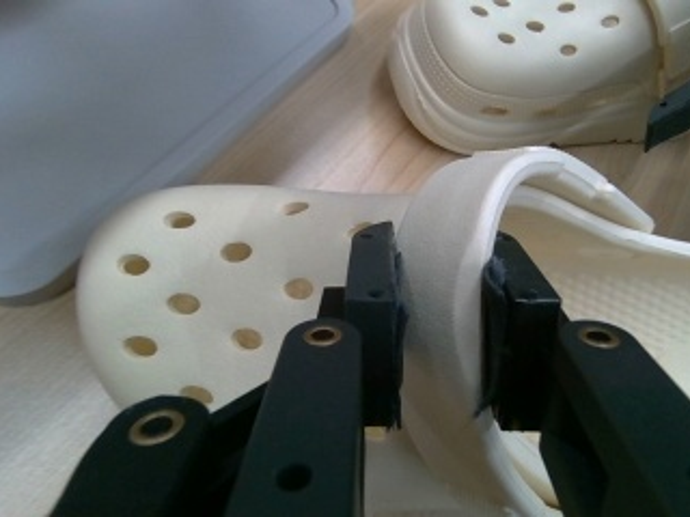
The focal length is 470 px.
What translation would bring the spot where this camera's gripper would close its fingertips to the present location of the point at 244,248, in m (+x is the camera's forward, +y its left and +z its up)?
(0.054, 0.053, 0.005)

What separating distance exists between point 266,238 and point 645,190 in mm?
271

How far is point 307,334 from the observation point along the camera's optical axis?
7.5 centimetres

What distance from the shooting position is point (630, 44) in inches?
9.10

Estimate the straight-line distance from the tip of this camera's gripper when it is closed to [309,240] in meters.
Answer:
0.06

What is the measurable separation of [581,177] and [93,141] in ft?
0.65

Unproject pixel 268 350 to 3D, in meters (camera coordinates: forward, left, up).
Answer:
(0.148, 0.023, -0.029)

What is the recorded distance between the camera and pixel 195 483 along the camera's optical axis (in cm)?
5.7

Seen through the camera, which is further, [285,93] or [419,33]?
[285,93]

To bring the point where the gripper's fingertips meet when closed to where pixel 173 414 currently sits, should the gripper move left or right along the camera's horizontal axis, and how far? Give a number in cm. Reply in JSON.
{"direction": "left", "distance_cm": 4.1}

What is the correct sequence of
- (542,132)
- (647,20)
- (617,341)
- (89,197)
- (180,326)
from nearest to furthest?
(617,341) → (180,326) → (89,197) → (647,20) → (542,132)

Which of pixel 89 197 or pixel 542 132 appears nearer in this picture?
pixel 89 197

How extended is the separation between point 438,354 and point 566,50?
0.685 feet

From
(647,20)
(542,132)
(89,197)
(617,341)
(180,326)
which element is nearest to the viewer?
(617,341)

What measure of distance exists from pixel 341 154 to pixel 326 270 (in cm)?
11.3

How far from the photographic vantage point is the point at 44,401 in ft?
0.59

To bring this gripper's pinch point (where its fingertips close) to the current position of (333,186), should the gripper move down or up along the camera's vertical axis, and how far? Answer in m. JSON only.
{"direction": "up", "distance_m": 0.039}

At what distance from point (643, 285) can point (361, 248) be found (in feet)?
0.37

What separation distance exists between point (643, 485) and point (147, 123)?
23.0 centimetres

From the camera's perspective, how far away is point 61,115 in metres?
0.21

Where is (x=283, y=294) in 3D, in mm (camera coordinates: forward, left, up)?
(155, 20, -12)

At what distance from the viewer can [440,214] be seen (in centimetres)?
10.1

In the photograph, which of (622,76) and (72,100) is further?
(622,76)

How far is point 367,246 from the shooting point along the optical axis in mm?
99

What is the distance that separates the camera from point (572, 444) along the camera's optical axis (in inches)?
2.72

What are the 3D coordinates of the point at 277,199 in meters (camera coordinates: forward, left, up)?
(0.171, 0.024, 0.021)

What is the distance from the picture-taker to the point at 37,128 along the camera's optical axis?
0.688 feet
